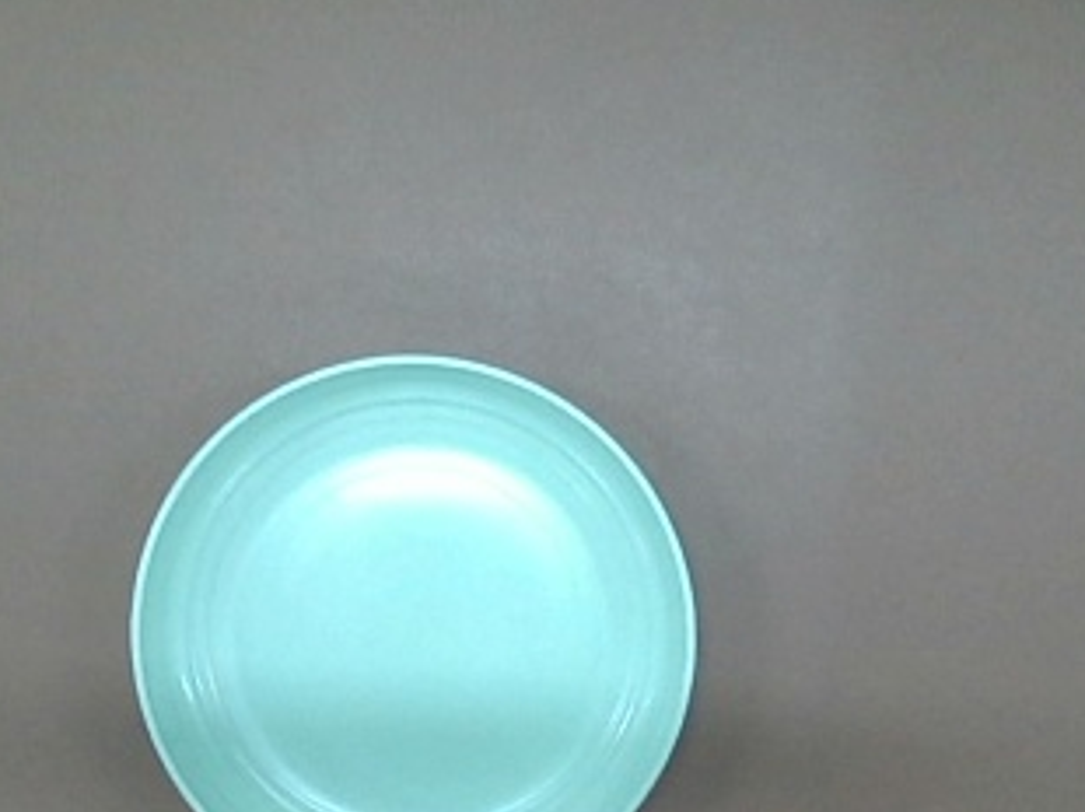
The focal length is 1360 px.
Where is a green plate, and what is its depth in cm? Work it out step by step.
Position in the image: (418, 593)
Edge pixels: (134, 637), (694, 637)
Span in pixels = 694 - 134 = 560 px
Physical span ≈ 19.7 cm
Distance = focal length * physical span / span in pixels = 1360 * 19.7 / 560 = 47.8 cm
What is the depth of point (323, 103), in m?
0.484
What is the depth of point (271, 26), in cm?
48.1
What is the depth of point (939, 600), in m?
0.497
